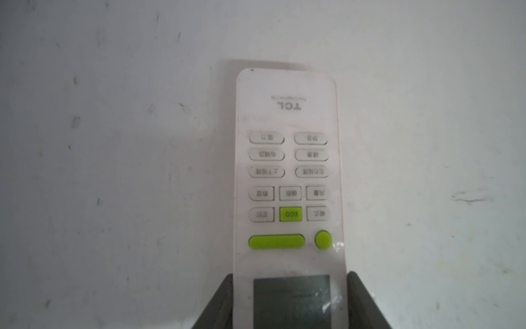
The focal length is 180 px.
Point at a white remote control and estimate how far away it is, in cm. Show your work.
Location: (285, 159)
Edge pixels: (234, 198), (343, 198)
Size in the image = 343 − 234 = 109 px
Real size ≈ 5.4 cm
Depth = focal length × real size / size in the image = 180 × 5.4 / 109 = 8.9 cm
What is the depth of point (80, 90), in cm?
10.2
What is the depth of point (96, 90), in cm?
10.3
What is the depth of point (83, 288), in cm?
9.6
